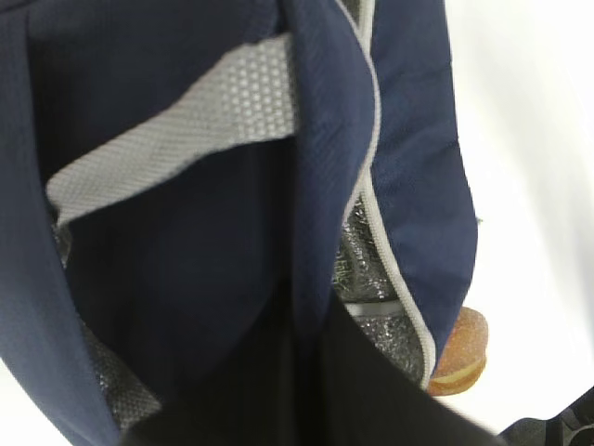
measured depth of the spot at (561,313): 473 mm
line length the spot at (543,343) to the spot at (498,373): 66 mm
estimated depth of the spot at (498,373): 434 mm
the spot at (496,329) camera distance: 434 mm
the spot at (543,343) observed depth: 461 mm
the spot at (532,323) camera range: 456 mm
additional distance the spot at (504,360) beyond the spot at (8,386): 162 mm
